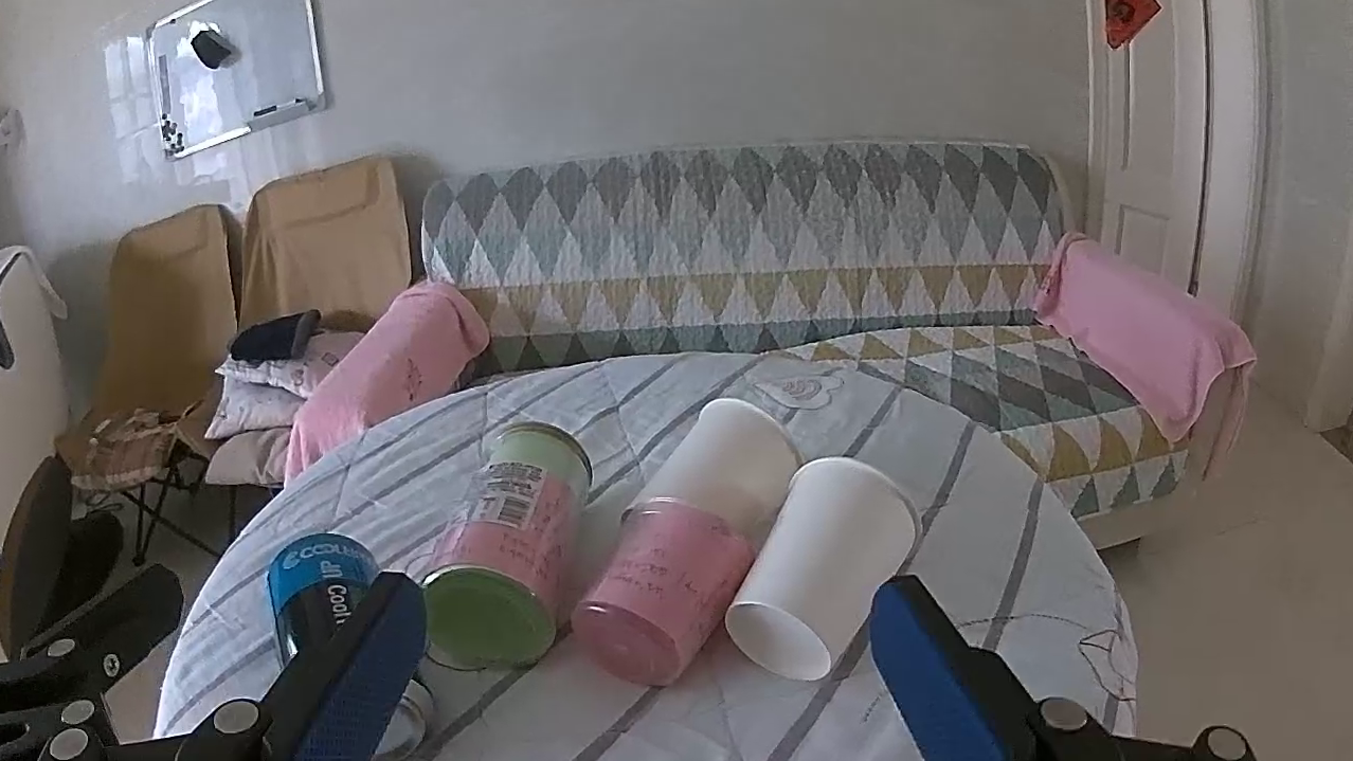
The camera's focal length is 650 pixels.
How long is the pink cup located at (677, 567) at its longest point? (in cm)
It comes to about 8.5 cm.
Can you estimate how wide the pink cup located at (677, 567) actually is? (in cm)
Looks like 5.5 cm.
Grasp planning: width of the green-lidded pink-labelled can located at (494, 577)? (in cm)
Approximately 6.1 cm.
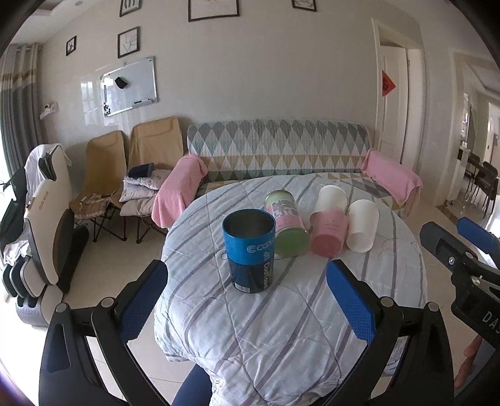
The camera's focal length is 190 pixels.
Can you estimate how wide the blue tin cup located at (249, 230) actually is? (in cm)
Looks like 5.9 cm.
